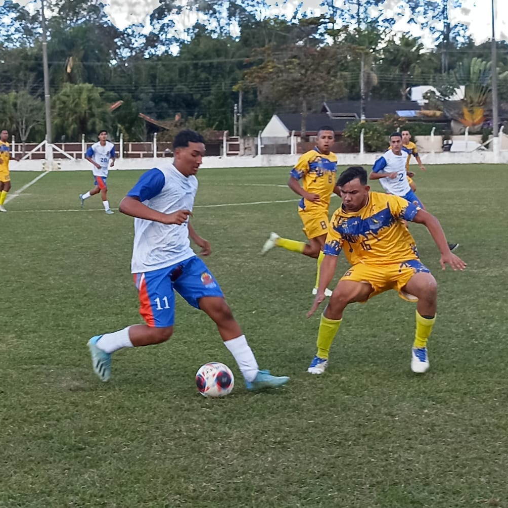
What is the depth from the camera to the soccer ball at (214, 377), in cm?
523.0
